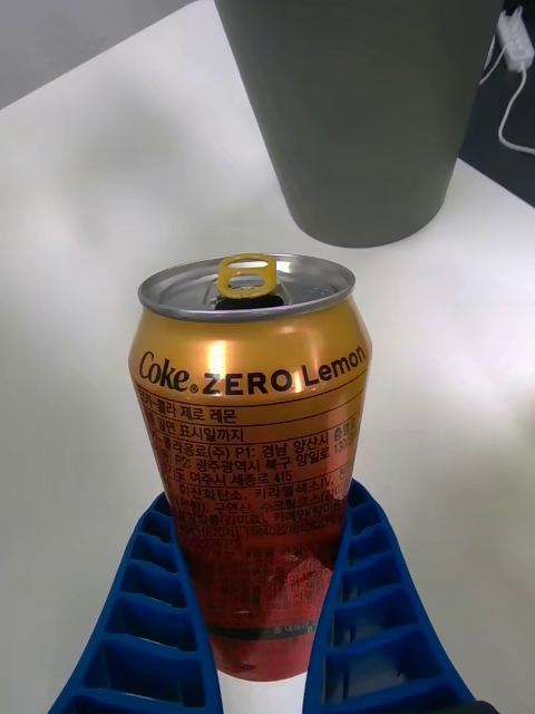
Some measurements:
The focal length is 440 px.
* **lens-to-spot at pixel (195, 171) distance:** 52.4 centimeters
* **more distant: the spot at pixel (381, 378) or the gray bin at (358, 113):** the spot at pixel (381, 378)
